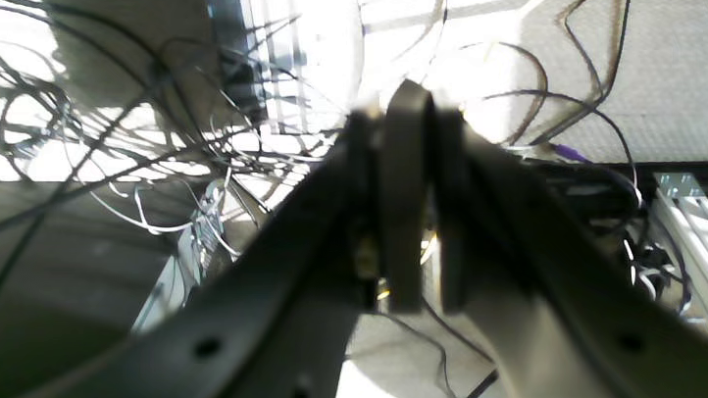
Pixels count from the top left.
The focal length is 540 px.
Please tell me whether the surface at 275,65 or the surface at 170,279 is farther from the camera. I think the surface at 170,279.
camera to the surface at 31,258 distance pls 73.6 centimeters or so.
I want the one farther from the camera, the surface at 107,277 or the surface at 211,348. The surface at 107,277 sits farther back.
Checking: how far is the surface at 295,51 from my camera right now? It's 61.3 centimeters away.
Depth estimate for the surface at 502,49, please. About 63.7 centimeters.
